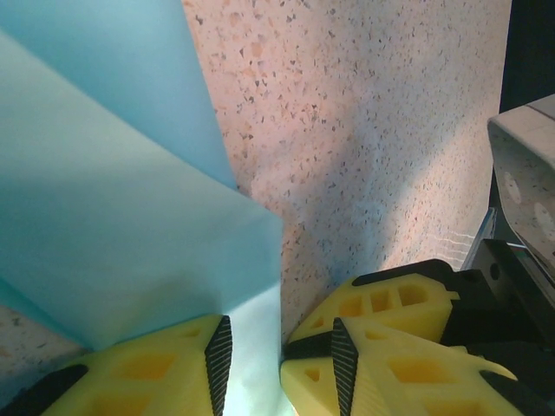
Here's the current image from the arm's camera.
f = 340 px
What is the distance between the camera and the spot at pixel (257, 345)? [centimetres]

11.5 cm

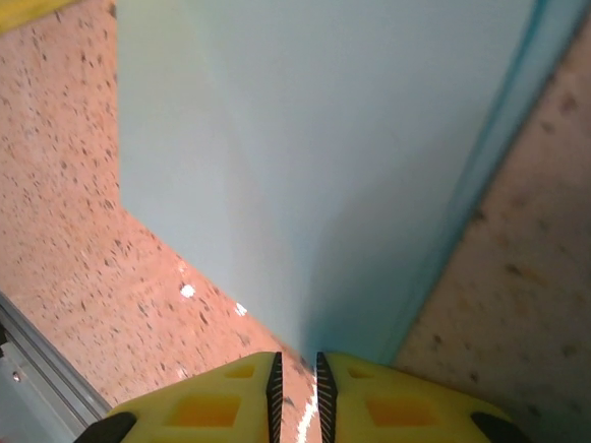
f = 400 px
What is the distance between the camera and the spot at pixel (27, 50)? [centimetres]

13.6 cm

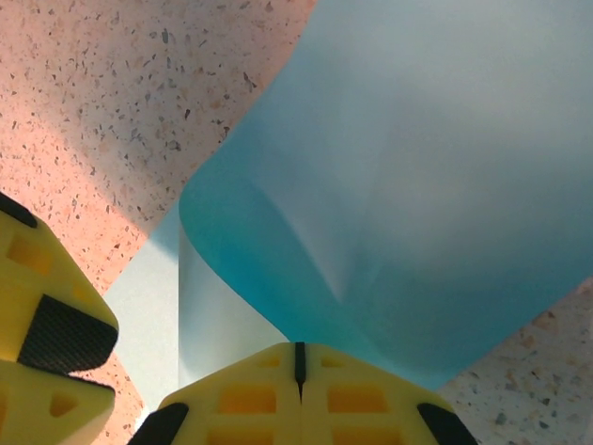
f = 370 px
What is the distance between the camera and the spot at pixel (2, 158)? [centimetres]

17.6 cm

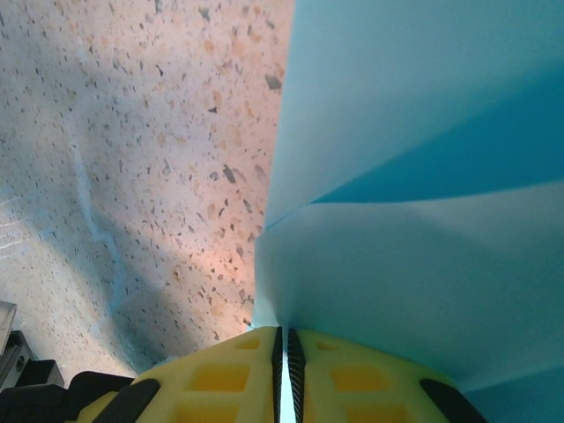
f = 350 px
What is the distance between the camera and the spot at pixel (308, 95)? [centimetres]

6.6 cm

